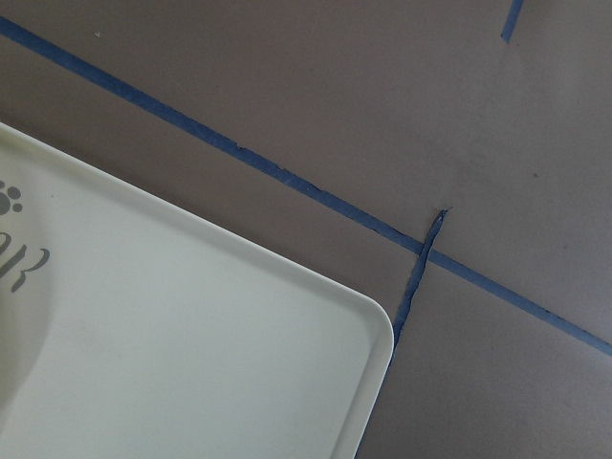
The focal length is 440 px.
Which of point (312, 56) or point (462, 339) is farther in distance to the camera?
point (462, 339)

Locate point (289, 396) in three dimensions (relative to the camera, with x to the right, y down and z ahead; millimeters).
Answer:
(-12, 114, 308)

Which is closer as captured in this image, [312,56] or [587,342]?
[312,56]

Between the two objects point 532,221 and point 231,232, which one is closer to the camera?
point 231,232

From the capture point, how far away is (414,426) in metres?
0.343

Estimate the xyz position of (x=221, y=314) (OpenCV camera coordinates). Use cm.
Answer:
(-5.6, 5.4, 29.5)

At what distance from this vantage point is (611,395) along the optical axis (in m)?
0.416

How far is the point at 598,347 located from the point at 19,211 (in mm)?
481

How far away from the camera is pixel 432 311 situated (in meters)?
0.353

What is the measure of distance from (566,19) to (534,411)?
363 mm

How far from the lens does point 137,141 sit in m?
0.284

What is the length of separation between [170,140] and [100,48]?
70 millimetres

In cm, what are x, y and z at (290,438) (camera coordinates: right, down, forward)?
(-1.1, 14.2, 30.7)

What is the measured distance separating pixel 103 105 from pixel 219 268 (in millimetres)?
126

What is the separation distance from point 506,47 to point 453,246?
0.612 feet

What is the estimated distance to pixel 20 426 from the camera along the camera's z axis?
0.829 feet

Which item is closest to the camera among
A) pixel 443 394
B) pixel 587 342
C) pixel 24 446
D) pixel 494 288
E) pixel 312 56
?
pixel 24 446

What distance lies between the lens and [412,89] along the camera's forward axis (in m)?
0.357

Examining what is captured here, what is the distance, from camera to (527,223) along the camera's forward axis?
0.391 meters

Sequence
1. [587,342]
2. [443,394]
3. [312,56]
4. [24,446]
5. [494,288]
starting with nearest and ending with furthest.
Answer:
[24,446] < [312,56] < [443,394] < [494,288] < [587,342]

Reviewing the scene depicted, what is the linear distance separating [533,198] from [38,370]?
398mm

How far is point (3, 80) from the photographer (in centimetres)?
26.1

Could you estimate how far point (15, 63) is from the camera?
0.864ft
